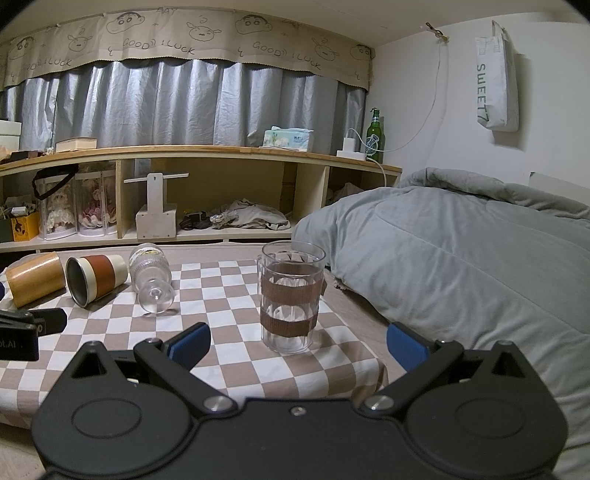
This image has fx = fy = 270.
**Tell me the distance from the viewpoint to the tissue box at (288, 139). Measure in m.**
approx. 0.948 meters

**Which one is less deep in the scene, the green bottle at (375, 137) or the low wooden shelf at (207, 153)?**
the low wooden shelf

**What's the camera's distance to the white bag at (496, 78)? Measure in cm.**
approx. 49.1 centimeters

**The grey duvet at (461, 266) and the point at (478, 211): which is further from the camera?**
the point at (478, 211)

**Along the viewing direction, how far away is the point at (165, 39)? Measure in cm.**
approx. 73.5 centimeters

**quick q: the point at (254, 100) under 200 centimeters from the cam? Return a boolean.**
true

